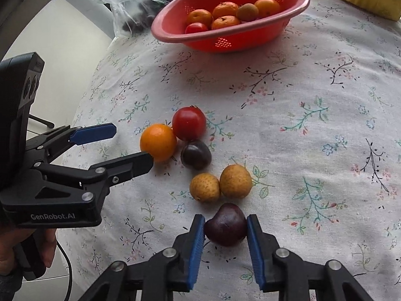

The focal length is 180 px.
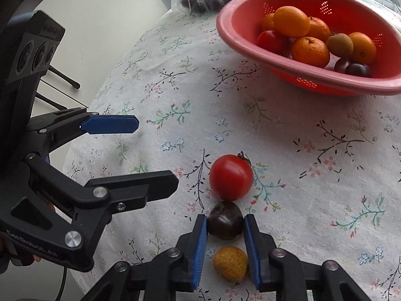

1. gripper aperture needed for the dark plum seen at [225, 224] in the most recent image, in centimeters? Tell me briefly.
That'd be about 2.4 cm.
